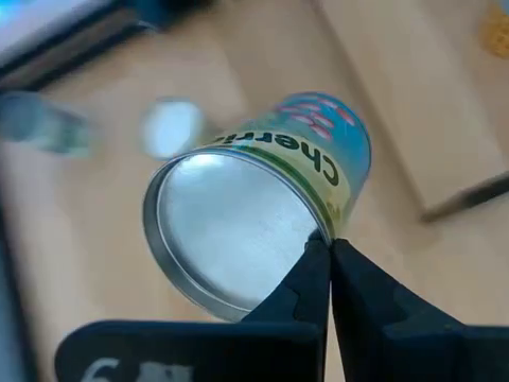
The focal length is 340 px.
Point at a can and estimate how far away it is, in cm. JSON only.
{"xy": [257, 191], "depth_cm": 12.0}
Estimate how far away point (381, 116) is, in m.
0.366
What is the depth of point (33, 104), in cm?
42.2
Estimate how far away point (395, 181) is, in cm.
39.2
